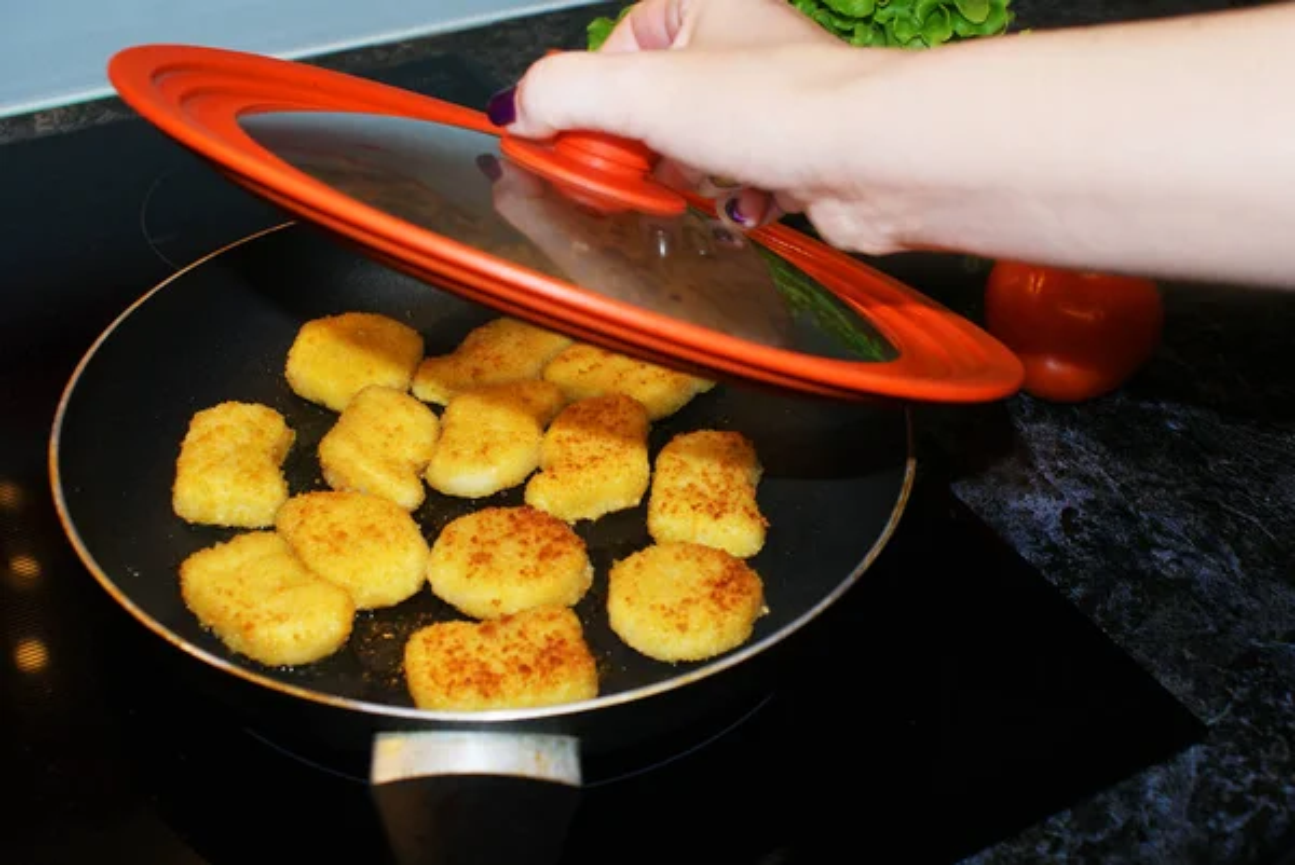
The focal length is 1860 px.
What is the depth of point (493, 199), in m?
0.56
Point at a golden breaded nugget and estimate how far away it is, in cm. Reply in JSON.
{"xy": [501, 663], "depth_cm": 59.0}
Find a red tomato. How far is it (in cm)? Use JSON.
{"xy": [1073, 326], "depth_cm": 74.3}
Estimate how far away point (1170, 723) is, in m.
0.61
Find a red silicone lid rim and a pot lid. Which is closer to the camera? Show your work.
Red silicone lid rim: at (523, 292), depth ≈ 48.8 cm
Pot lid: at (562, 234), depth ≈ 54.9 cm
Compare the depths: 48.8 < 54.9
Closer: red silicone lid rim
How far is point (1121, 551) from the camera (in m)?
0.69
